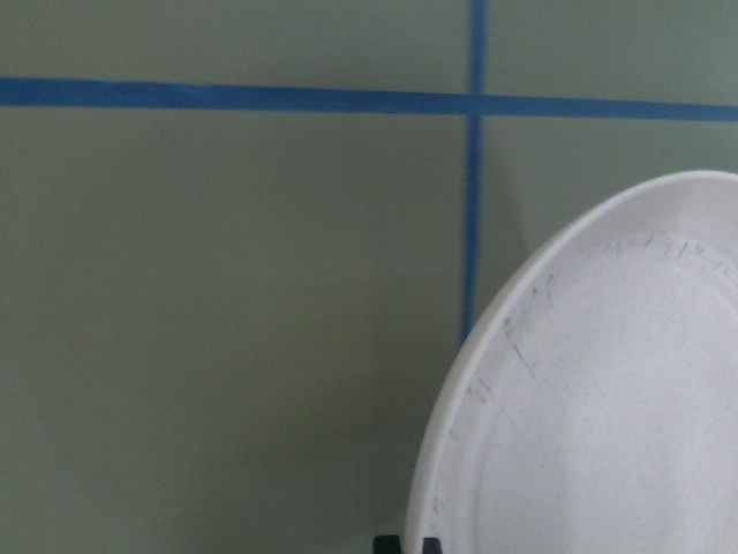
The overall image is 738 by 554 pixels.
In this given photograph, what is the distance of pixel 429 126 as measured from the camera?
0.237 meters

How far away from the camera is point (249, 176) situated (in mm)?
208

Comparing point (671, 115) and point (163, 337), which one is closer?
point (163, 337)

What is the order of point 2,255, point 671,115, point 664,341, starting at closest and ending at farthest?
point 2,255 < point 664,341 < point 671,115

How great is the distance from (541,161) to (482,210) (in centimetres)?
4.1

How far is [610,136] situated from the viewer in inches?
11.02

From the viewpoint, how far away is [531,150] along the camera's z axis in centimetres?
26.0

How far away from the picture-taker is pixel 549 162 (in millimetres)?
265

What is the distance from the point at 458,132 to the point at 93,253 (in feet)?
0.521

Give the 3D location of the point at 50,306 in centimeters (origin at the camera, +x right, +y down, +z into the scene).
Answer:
(-11.0, 0.9, 18.5)

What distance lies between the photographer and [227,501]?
8.43 inches

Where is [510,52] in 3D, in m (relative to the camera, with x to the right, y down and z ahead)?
(0.065, -0.106, 0.250)

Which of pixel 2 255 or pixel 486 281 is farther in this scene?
pixel 486 281

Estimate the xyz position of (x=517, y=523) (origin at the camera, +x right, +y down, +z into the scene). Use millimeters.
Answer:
(50, 82, 180)

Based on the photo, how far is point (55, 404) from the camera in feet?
0.614

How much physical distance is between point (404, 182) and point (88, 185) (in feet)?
0.404

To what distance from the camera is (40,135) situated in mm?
178

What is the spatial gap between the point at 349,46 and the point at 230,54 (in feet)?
0.161

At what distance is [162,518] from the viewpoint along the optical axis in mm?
204

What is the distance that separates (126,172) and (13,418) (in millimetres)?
93

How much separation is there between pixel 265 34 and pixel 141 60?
0.153 ft

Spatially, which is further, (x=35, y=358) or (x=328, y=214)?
(x=328, y=214)

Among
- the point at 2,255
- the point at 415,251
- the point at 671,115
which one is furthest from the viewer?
the point at 671,115
